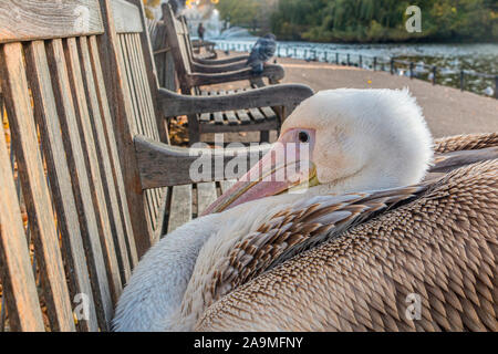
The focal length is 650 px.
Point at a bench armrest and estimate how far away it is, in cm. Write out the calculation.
Pixel: (232, 100)
Edges: (159, 105), (312, 93)
Span in pixels = sqrt((312 - 159)**2 + (105 - 93)**2) = 153 px
Actual span ~ 42.0 cm
Depth = focal length * actual span / span in pixels = 650 * 42.0 / 153 = 178.4 cm
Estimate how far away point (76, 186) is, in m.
0.935
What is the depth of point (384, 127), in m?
1.108
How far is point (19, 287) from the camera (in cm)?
76.1
